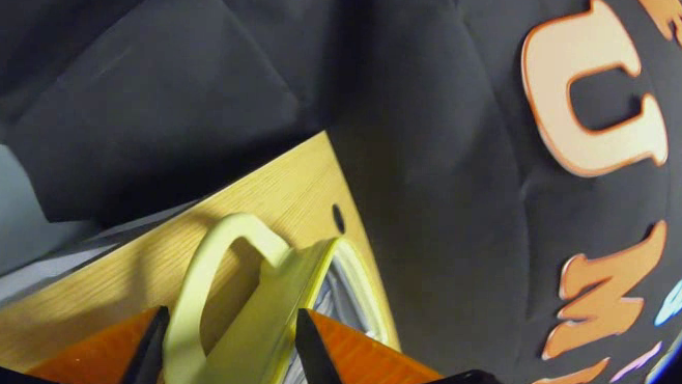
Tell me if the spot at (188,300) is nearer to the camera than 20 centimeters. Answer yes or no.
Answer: Yes
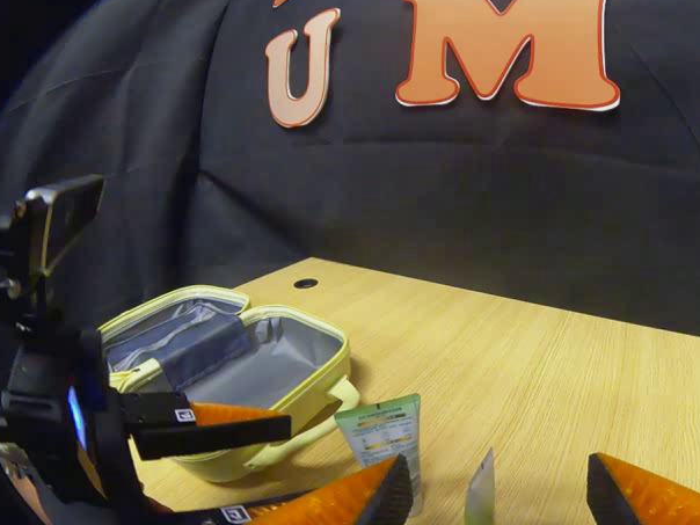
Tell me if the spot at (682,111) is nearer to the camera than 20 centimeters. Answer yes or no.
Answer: No
